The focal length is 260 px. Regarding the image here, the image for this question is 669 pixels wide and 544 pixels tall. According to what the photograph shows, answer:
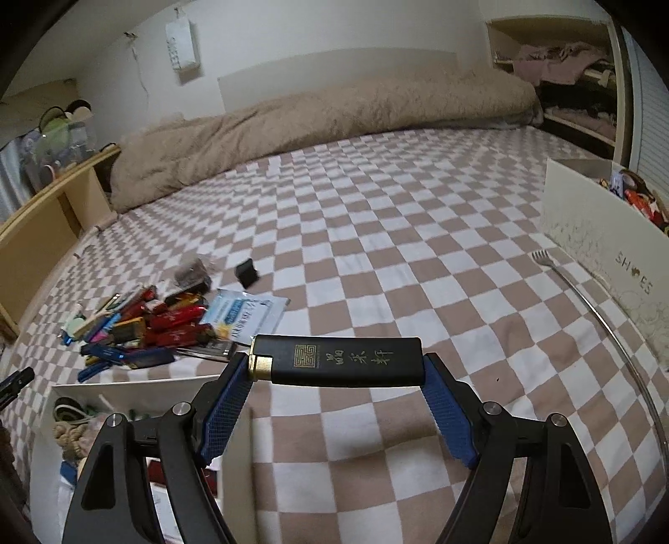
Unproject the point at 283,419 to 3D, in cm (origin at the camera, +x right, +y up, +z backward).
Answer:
(-4.1, -10.1, -17.6)

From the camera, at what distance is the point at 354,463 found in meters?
0.143

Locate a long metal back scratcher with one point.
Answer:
(606, 327)

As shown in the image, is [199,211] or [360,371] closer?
[360,371]

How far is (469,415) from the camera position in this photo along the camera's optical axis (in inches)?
2.58

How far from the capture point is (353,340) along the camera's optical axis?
4.49 inches

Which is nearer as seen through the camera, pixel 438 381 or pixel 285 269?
pixel 438 381

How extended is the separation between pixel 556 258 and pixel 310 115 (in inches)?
33.63

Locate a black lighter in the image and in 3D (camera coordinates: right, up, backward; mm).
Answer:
[339,362], at (1, -32, -107)

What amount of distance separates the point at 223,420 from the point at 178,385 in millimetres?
129

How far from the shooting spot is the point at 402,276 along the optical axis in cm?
27.3

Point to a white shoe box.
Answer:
(594, 234)

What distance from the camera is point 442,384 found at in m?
0.085

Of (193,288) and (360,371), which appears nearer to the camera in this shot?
(360,371)

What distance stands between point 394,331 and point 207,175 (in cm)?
91.0

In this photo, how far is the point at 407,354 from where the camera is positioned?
0.108m

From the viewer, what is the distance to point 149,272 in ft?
1.358

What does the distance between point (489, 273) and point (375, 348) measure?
0.211m

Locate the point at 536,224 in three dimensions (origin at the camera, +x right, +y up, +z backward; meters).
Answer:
(0.309, 0.099, -0.302)

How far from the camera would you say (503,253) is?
0.882 ft
